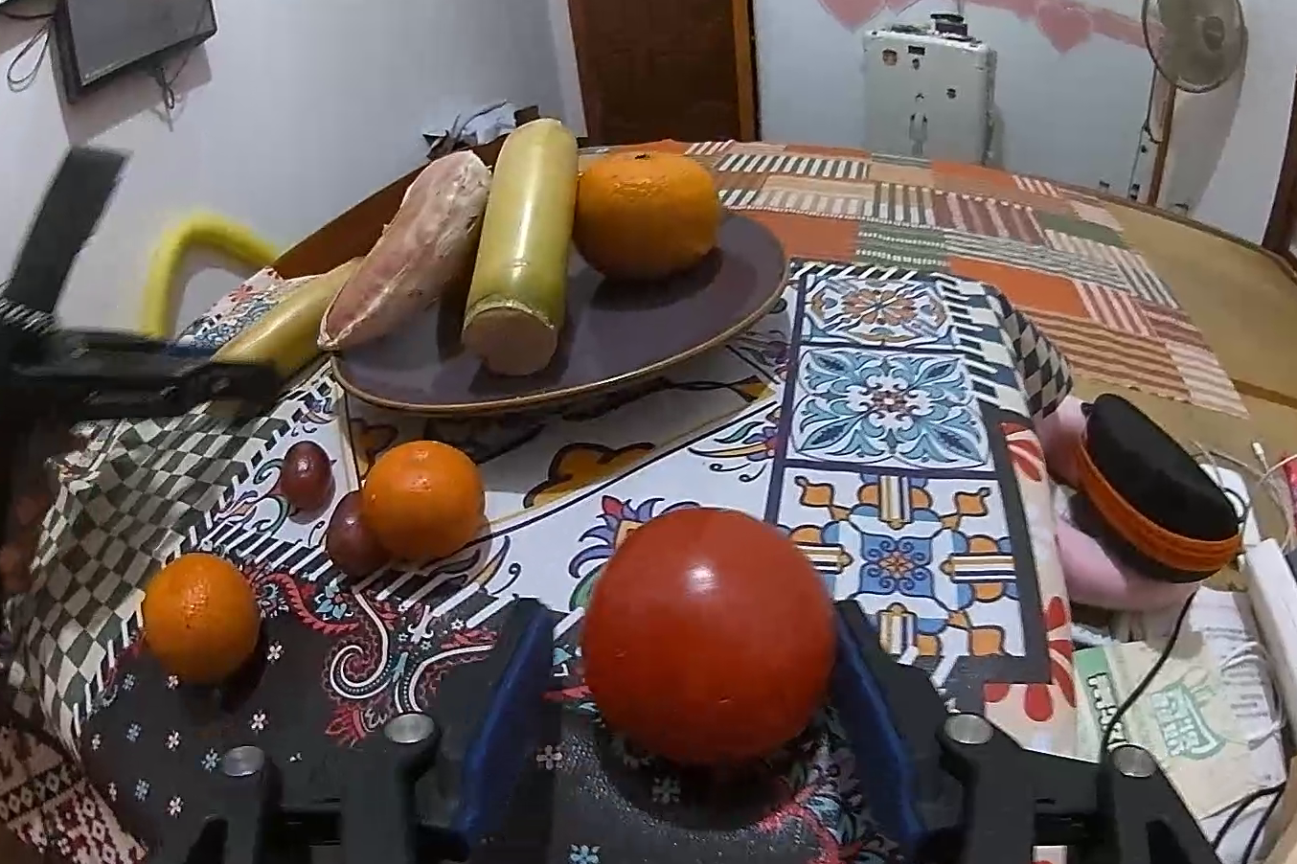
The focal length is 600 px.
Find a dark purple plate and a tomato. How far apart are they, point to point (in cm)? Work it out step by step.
Dark purple plate: at (623, 334), depth ≈ 22.0 cm
Tomato: at (708, 624), depth ≈ 9.3 cm
Gap in the image plane ≈ 8.1 cm
Depth gap = 22.0 - 9.3 = 12.7 cm
Total distance = sqrt(gap in the image plane^2 + depth gap^2) = sqrt(8.1^2 + 12.7^2) = 15.1 cm
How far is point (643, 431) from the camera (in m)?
0.192
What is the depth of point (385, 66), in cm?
136.7
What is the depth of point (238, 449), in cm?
21.3
